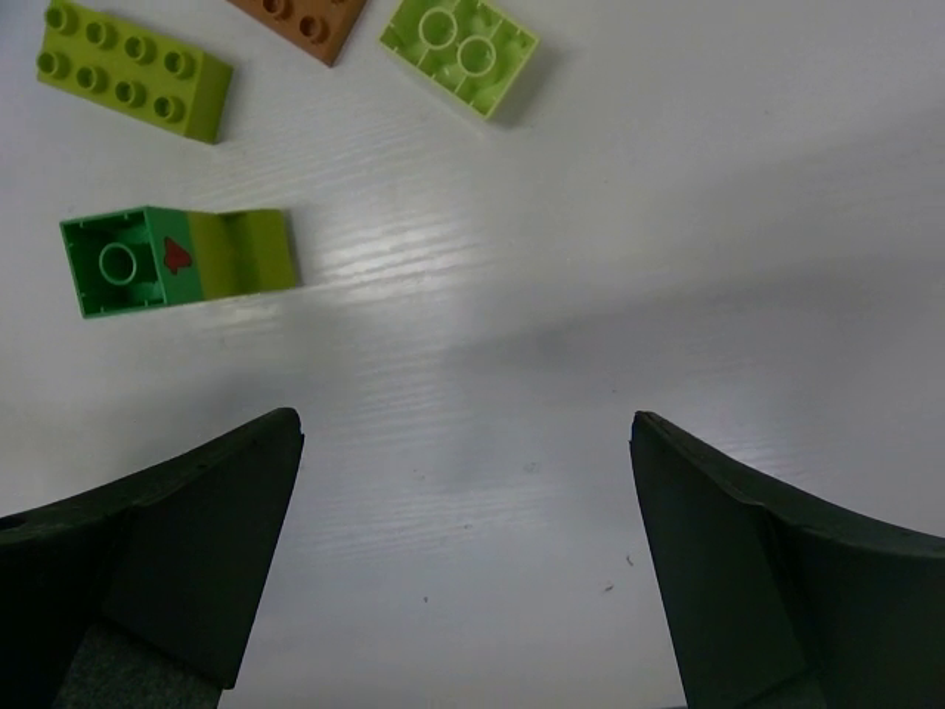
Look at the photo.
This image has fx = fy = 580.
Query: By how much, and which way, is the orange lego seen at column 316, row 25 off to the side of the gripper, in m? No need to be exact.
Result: left by 0.06
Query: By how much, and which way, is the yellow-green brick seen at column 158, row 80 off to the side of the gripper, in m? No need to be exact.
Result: left by 0.12
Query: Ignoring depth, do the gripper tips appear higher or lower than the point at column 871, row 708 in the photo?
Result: higher
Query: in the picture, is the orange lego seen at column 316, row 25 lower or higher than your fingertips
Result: higher
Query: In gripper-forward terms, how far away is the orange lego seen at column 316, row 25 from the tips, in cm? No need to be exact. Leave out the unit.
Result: 14
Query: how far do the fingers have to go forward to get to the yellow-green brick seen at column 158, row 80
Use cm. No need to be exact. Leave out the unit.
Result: 13
